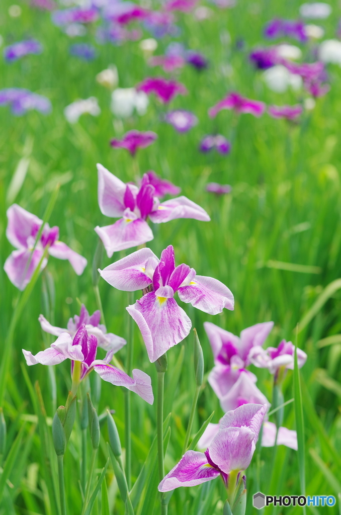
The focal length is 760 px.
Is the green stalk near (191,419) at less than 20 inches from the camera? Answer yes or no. No.
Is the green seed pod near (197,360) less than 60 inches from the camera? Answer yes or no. Yes.
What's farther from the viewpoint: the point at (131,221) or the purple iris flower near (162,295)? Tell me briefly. Farther: the point at (131,221)
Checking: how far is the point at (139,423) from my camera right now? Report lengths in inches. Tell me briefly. I'd say 44.1 inches.
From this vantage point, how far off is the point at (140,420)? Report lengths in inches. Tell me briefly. The depth is 43.2 inches.
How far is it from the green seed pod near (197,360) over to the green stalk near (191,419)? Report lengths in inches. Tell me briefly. Just about 2.2 inches.
